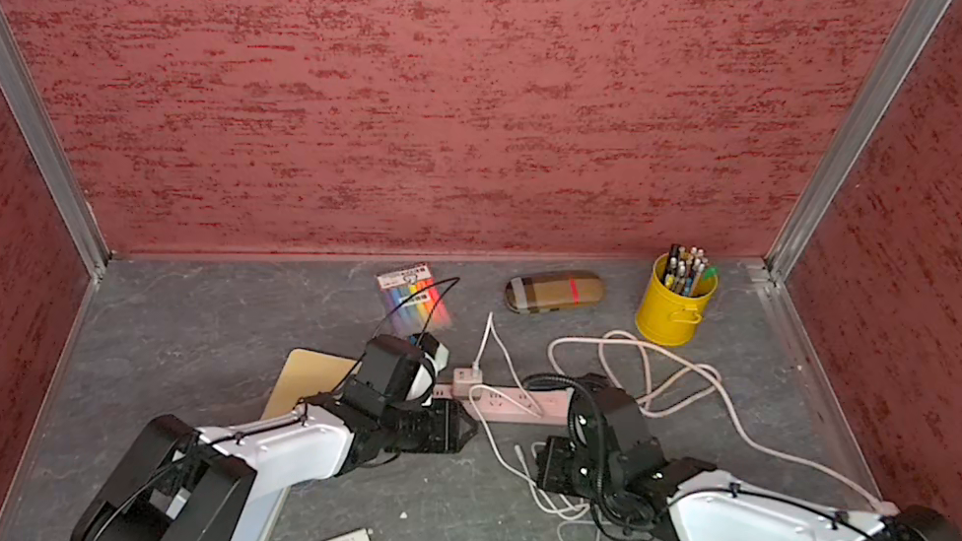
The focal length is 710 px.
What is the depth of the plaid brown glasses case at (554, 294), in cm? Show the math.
Opposite edges: (503, 294), (604, 294)
Actual size ≈ 16.7 cm
Apparent size = 604 - 503 = 101 px
Depth = focal length * actual size / apparent size = 710 * 16.7 / 101 = 117.4 cm
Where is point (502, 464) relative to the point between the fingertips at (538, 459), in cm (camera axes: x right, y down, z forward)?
-4.1, 1.6, 5.0
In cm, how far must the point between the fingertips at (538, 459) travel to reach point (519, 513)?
7.8
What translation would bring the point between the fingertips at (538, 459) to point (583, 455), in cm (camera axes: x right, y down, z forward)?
2.9, -2.7, -12.0
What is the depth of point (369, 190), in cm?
115.1
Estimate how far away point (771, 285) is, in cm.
125.1
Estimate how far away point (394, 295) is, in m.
1.169
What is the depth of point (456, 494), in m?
0.961
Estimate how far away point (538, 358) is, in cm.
111.1
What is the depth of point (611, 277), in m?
1.218
